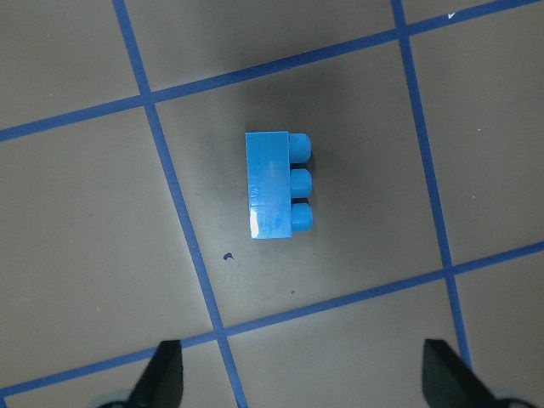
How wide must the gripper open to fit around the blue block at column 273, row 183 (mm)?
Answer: 57mm
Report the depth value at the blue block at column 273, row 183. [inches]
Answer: 13.5in
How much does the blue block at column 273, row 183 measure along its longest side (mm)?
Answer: 92mm
